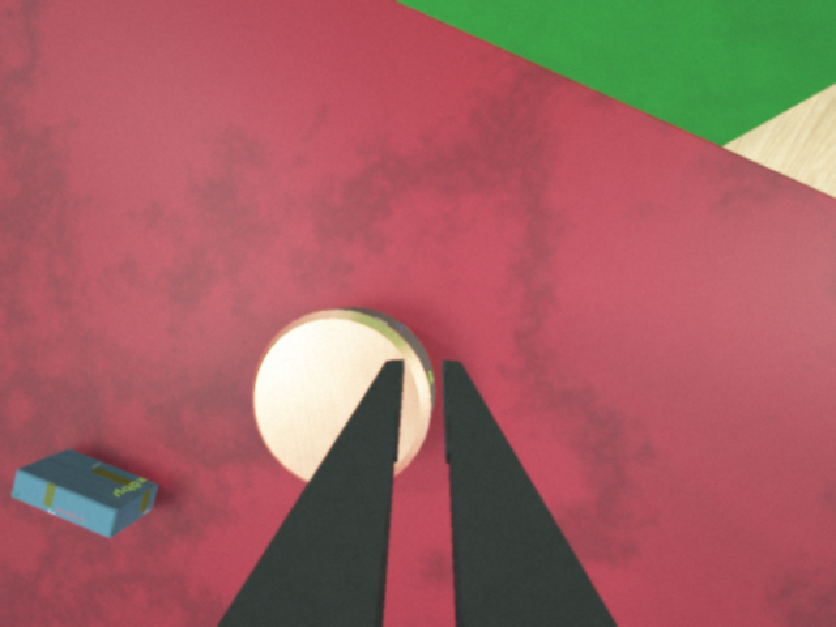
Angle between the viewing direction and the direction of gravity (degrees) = 8
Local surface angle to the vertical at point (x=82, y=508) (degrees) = 90
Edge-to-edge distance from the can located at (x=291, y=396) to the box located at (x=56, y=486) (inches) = 3.8
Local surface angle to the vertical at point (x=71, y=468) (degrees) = 0
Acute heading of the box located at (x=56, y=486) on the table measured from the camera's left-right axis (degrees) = 17
